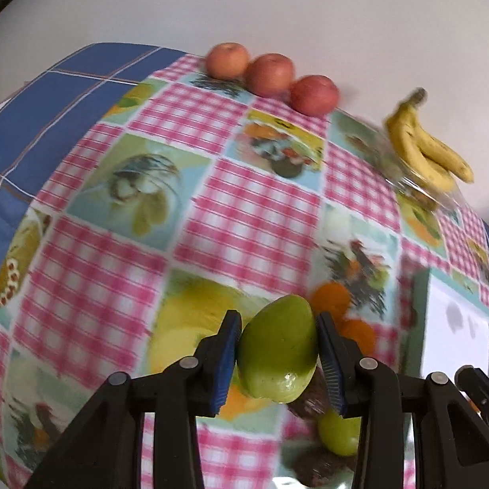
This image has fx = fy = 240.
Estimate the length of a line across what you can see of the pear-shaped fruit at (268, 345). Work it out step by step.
Real size ≈ 3.3 cm
Opposite edges: (239, 339), (318, 355)
Apparent size = sqrt((318 - 239)^2 + (355 - 339)^2) = 81 px
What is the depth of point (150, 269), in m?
0.176
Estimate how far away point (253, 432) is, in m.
0.152
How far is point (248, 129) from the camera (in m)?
0.273
